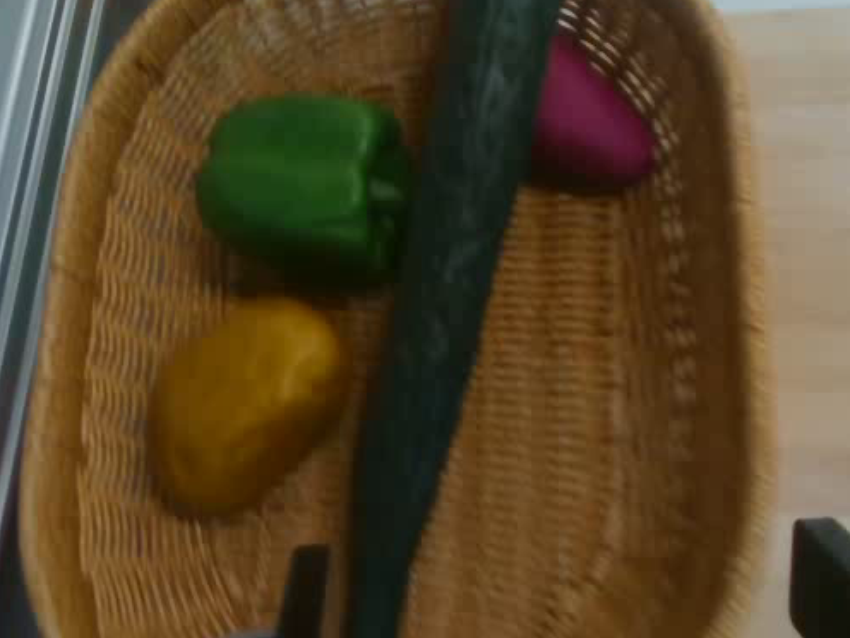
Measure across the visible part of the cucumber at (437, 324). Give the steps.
Actual size ≈ 3.1 cm
Endpoints: (393, 315), (478, 334)
Size in pixels = √((478 − 393)² + (334 − 315)²) = 87 px
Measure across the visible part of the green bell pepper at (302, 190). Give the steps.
Actual size ≈ 7.0 cm
Endpoints: (287, 273), (321, 96)
Size in pixels = √((321 − 287)² + (273 − 96)²) = 180 px
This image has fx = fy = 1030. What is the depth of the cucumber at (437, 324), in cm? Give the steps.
Depth = focal length × actual size ÷ size in pixels = 1030 × 3.1 ÷ 87 = 36.7 cm
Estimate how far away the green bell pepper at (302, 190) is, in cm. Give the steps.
Depth = focal length × actual size ÷ size in pixels = 1030 × 7.0 ÷ 180 = 40.1 cm
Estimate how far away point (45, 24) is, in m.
0.62
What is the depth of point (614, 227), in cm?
42.1
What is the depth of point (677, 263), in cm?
39.6
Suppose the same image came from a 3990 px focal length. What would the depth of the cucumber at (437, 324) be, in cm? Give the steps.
Depth = focal length × actual size ÷ size in pixels = 3990 × 3.1 ÷ 87 = 142.2 cm
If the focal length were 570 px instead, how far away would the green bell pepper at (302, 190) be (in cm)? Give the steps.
Depth = focal length × actual size ÷ size in pixels = 570 × 7.0 ÷ 180 = 22.2 cm
